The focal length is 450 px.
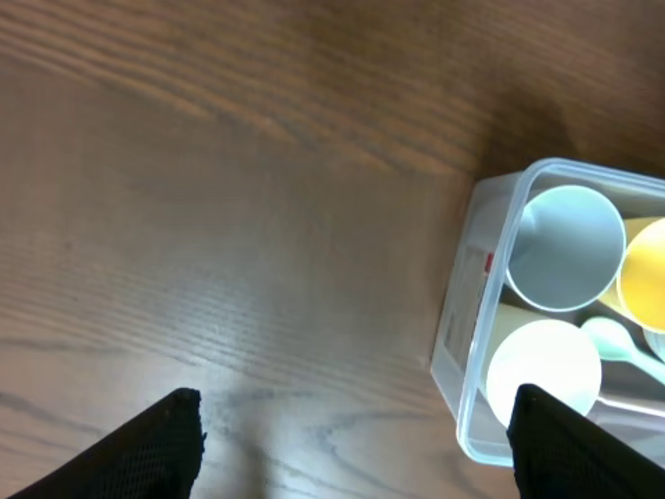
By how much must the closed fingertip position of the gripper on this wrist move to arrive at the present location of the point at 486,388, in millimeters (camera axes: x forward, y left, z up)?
(175, -92, -51)

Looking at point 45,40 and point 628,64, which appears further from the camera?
point 628,64

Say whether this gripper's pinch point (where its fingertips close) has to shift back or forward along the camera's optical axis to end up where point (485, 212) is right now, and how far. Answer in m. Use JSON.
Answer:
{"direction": "forward", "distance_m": 0.201}

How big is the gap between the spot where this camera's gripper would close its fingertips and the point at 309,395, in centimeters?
27.5

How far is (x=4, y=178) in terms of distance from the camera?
1.026 feet

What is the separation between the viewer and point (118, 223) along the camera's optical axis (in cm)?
32.4

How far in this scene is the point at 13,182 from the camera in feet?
1.029

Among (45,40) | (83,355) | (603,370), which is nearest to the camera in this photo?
(45,40)

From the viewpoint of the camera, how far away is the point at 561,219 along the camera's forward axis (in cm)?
30.8

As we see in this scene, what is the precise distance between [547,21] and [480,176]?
12.6 centimetres

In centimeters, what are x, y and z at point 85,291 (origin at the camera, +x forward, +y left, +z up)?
(32.9, 17.8, -3.1)

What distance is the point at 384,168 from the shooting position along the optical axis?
0.336 meters

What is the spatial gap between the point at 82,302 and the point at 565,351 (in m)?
0.331

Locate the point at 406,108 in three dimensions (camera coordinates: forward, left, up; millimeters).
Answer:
(331, -55, 104)

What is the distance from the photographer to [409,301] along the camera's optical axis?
0.353m

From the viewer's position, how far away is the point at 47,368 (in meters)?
0.335

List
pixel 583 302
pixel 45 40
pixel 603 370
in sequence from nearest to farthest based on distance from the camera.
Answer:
pixel 583 302 → pixel 45 40 → pixel 603 370

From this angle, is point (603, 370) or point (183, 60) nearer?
point (183, 60)

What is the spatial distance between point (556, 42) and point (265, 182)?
24.3cm

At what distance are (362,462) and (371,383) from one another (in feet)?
0.228

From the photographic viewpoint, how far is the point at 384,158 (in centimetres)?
33.5

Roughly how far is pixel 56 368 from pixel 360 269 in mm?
237

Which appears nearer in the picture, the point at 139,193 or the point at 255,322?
the point at 139,193

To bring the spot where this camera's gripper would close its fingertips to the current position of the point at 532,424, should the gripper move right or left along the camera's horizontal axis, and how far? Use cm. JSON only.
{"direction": "right", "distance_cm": 3.6}

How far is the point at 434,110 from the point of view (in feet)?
1.091

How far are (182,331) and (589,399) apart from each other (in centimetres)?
28.4

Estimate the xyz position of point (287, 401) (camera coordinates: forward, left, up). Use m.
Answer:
(0.356, 0.035, -0.120)
